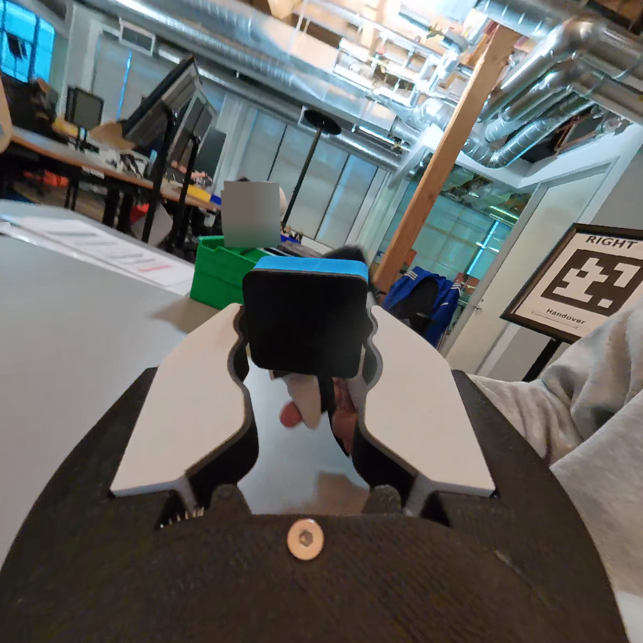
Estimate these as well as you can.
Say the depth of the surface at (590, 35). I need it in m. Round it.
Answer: About 1.85 meters
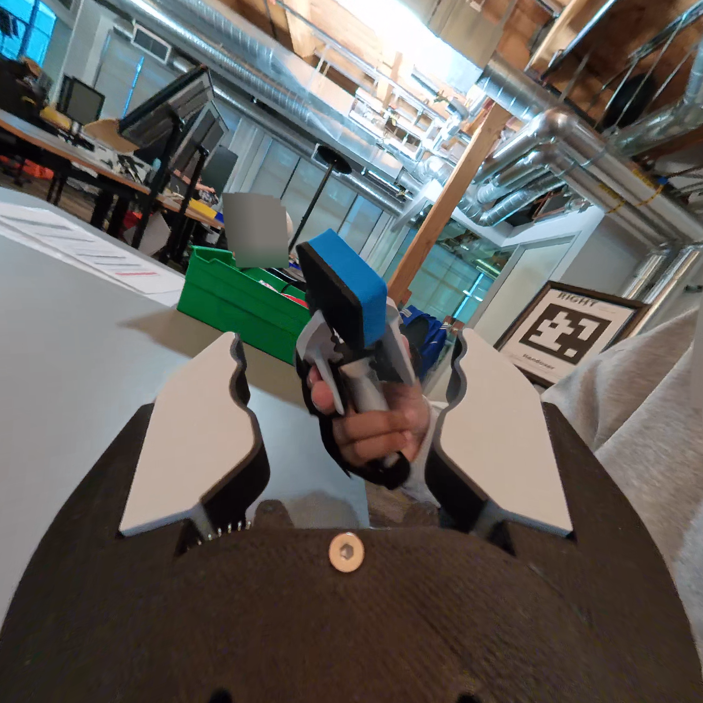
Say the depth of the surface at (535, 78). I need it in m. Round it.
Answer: About 2.41 meters
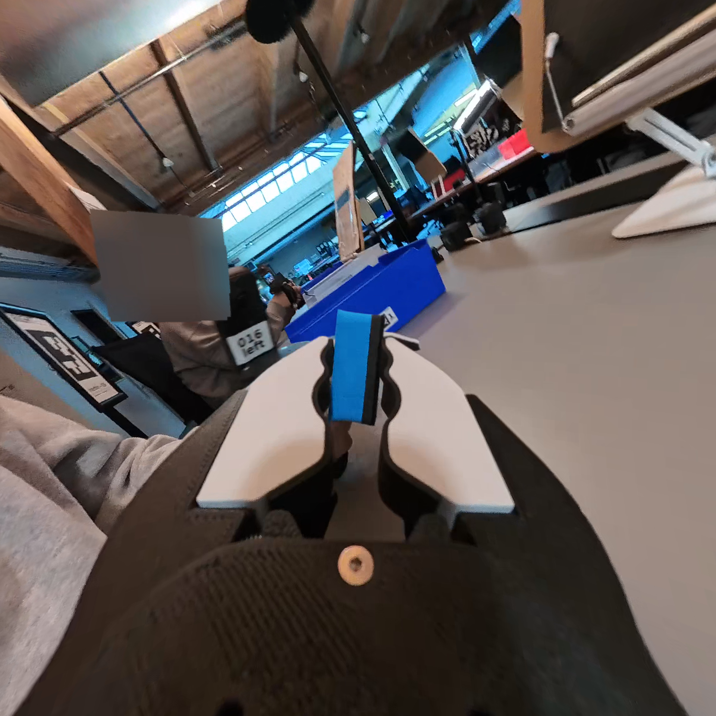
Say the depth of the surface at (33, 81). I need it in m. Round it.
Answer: About 1.59 meters
